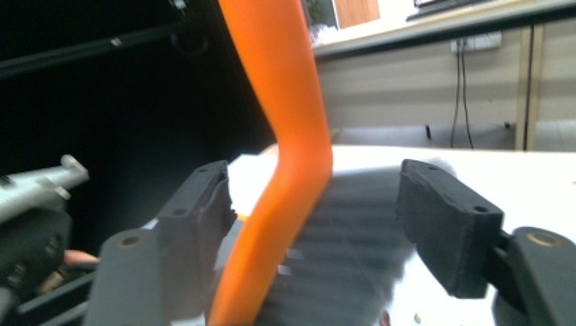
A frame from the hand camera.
1. Could you estimate how far point (212, 95) is from the camera?
142.5 cm
2. Could you estimate how far the brush seen at (288, 128) is from the camera?
8.3 cm
3. Could you estimate how far point (404, 281) is from the camera?
26.6 cm
